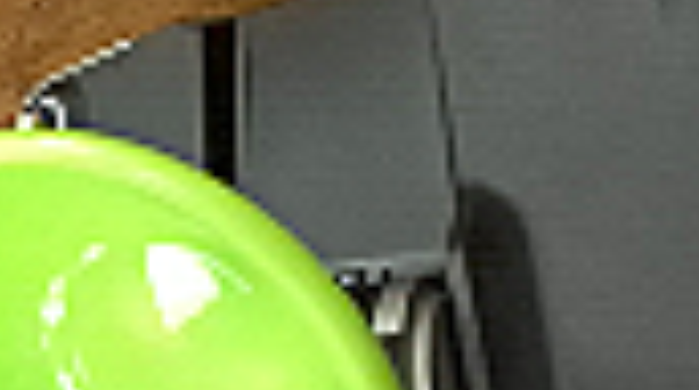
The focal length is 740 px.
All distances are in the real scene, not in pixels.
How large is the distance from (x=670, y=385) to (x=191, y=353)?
0.32 meters

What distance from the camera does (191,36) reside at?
59.9 cm

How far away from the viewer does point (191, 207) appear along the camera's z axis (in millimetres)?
119

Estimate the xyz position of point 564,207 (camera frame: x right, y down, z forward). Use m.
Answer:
(0.119, 0.006, 0.427)

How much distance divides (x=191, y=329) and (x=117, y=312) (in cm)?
1.6

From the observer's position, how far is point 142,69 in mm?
618

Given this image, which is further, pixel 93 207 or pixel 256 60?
pixel 256 60

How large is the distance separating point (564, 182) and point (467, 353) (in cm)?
11.4

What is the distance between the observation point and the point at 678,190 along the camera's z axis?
0.41 m

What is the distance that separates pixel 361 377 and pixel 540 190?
33.0 centimetres

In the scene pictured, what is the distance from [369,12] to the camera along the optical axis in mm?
576

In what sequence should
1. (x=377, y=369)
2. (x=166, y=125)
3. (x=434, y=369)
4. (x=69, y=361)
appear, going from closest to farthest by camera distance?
(x=377, y=369), (x=69, y=361), (x=434, y=369), (x=166, y=125)

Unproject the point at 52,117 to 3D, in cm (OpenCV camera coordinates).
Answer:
(-26.9, -7.0, 63.9)

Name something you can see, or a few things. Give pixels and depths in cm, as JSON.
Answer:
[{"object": "glossy bright green bowl", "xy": [93, 353], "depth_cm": 15.2}]

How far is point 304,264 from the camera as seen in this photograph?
123 millimetres

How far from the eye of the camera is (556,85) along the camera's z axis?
442 millimetres

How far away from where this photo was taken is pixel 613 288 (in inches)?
16.22
